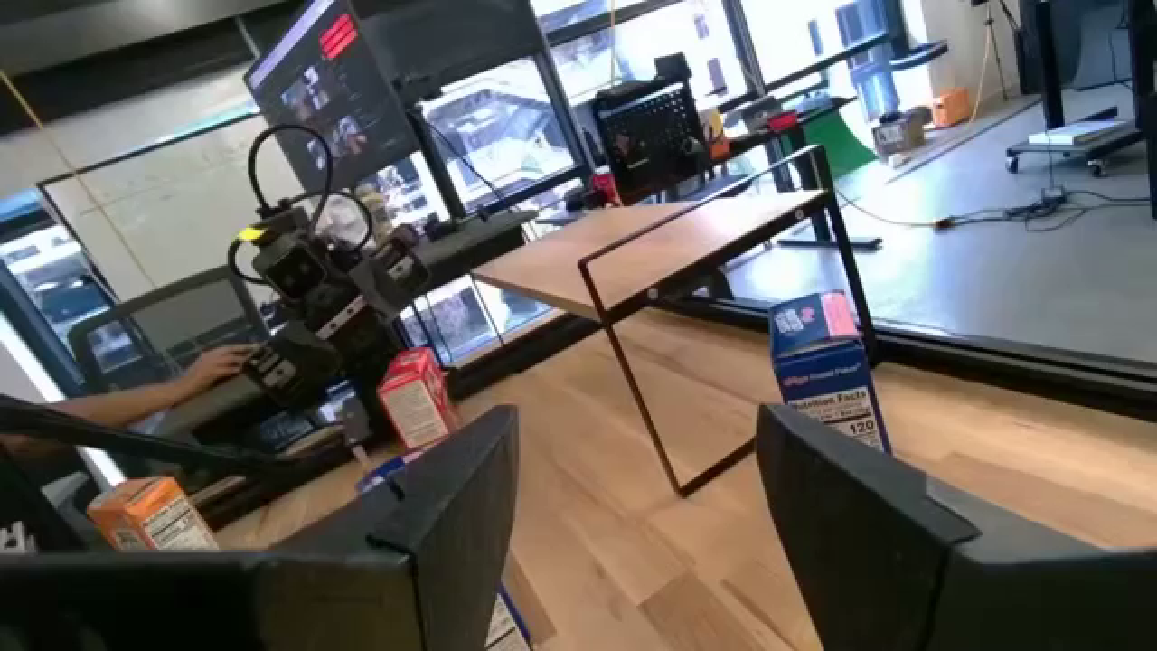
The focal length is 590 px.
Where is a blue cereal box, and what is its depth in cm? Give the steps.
Position in the image: (821, 367)
Edges: (781, 392), (870, 368)
Size in pixels = sqrt((870 - 781)**2 + (392 - 368)**2) = 92 px
Physical size ~ 4.1 cm
Distance = focal length * physical size / size in pixels = 590 * 4.1 / 92 = 26.3 cm
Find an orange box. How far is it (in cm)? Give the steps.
Position in the image: (147, 518)
Edges: (89, 515), (197, 513)
Size in pixels = sqrt((197 - 89)**2 + (515 - 513)**2) = 108 px
Physical size ~ 8.4 cm
Distance = focal length * physical size / size in pixels = 590 * 8.4 / 108 = 45.9 cm
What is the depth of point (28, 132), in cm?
259.6
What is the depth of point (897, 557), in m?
0.07
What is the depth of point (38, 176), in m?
2.63
